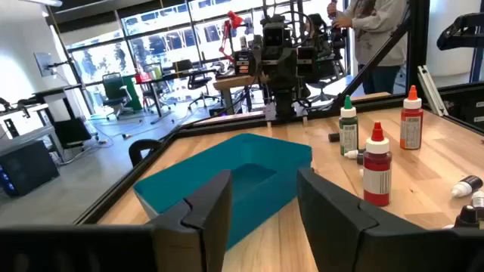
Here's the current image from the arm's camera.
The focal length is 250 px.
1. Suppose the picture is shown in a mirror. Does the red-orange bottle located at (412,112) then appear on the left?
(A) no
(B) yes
B
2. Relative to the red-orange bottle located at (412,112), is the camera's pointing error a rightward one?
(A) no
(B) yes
A
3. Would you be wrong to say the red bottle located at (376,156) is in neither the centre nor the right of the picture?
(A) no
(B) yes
B
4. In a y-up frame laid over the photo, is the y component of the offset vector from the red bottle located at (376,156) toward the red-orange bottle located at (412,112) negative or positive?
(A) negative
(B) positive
B
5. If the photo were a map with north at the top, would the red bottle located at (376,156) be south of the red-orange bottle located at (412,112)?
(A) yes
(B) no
A
